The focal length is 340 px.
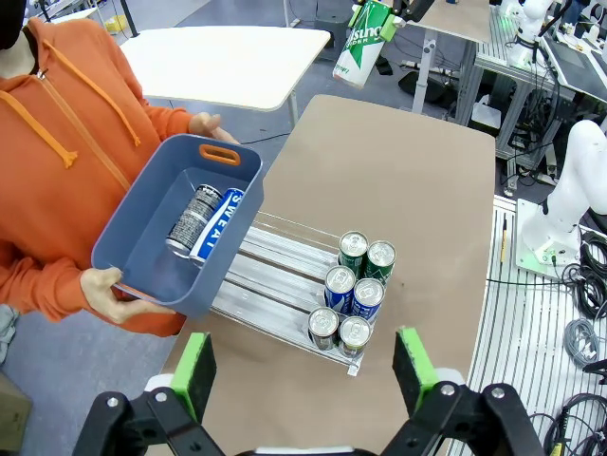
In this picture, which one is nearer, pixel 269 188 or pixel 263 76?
pixel 269 188

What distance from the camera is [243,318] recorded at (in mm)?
683

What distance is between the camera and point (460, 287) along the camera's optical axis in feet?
2.27

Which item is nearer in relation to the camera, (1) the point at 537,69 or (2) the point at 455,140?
(2) the point at 455,140

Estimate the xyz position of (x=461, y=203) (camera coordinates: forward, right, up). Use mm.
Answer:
(805, 398, 67)

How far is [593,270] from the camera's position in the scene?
0.76 m

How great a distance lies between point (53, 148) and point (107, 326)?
1522 millimetres

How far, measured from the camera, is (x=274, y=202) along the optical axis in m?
0.84

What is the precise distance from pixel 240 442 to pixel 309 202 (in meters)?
0.56

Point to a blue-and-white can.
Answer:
(219, 223)

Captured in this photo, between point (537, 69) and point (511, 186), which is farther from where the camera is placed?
point (511, 186)

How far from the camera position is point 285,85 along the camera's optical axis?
3.664ft

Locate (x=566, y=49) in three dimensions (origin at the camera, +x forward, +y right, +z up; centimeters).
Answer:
(125.5, 141.6, 97.3)

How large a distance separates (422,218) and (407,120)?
0.36m

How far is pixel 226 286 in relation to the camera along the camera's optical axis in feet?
2.38

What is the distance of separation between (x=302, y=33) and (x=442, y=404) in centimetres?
155.6

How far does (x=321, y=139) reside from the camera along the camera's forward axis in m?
0.95

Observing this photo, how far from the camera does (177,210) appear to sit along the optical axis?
60.7 centimetres

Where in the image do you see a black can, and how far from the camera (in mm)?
[194, 217], 527 mm
